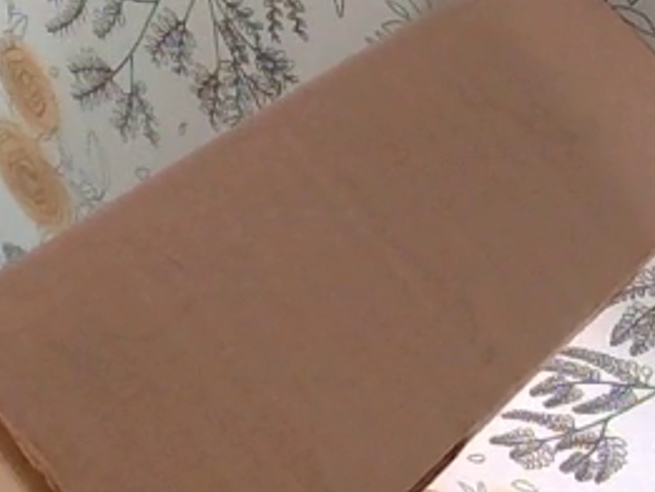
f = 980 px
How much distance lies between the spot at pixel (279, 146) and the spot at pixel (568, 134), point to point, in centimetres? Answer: Approximately 3.9 centimetres
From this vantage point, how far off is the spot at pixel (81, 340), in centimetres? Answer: Approximately 9.1 centimetres
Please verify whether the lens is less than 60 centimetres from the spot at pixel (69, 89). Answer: Yes
